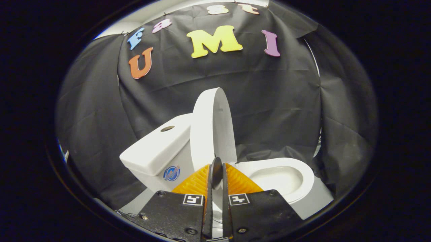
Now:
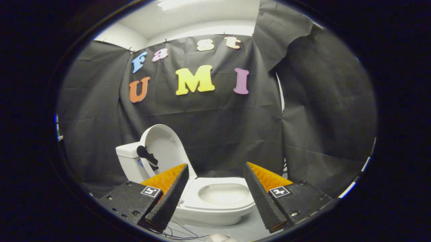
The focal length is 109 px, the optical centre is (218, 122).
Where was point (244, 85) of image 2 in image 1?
[274, 47]
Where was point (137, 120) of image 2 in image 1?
[146, 97]
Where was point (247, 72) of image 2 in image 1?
[274, 35]
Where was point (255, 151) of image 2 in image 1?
[290, 120]
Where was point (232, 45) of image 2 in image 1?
[249, 11]
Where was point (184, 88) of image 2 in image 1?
[202, 50]
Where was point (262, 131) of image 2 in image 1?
[297, 97]
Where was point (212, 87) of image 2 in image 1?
[240, 46]
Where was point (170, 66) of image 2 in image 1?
[177, 31]
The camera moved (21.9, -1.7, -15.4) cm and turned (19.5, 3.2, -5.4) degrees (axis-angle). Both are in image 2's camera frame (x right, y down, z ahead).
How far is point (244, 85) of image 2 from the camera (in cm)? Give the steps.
Match in image 1: (274, 47)
Lens distortion: too large to triangulate
Depth ≈ 91.6 cm
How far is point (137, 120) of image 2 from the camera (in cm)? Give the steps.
Match in image 1: (146, 97)
Lens distortion: too large to triangulate
Depth ≈ 98.3 cm
